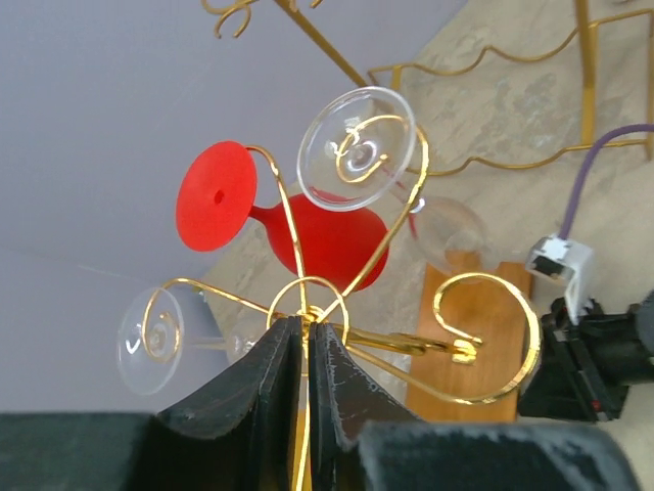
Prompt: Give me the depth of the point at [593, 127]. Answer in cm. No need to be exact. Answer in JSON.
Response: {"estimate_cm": 48}

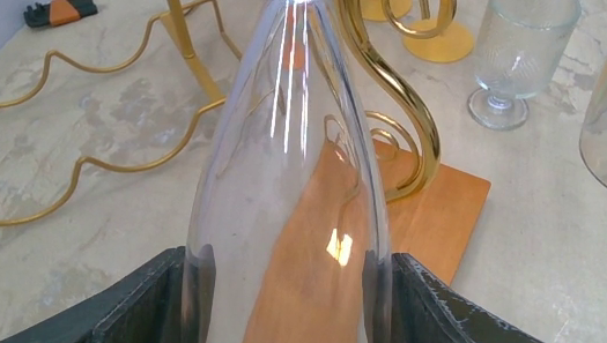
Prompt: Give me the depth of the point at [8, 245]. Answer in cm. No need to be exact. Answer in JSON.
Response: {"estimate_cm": 40}

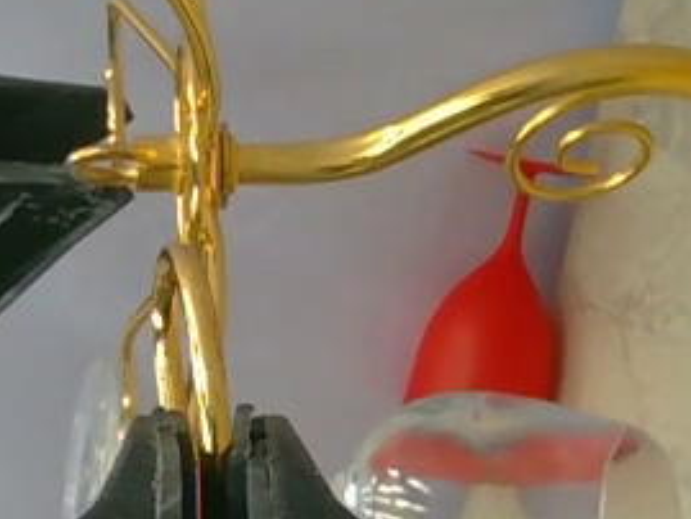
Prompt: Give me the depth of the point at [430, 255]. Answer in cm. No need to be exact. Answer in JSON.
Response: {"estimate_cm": 69}

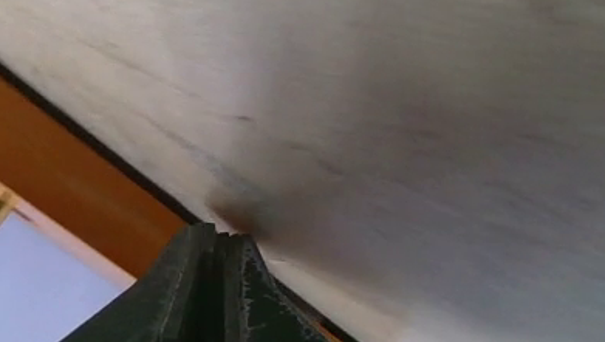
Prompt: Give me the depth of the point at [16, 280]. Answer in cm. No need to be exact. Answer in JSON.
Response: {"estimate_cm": 55}

